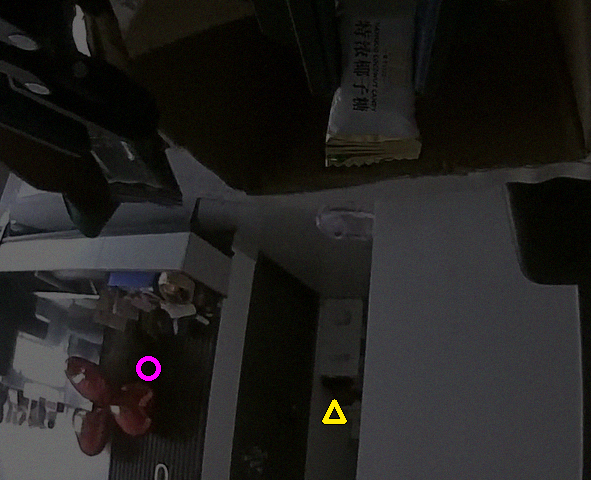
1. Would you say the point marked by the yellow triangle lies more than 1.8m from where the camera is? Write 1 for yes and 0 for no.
1
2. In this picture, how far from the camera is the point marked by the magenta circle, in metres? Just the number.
2.66
